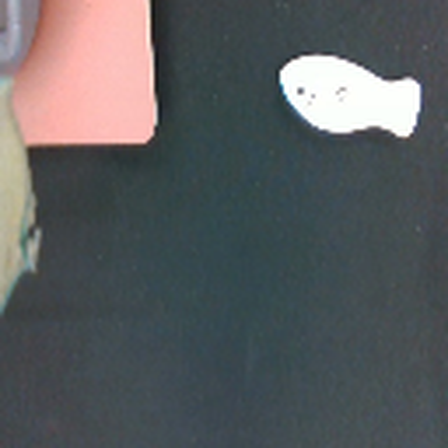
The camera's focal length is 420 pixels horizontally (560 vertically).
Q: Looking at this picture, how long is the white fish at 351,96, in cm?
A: Approx. 9 centimetres
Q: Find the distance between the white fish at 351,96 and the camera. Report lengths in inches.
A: Approx. 11 inches
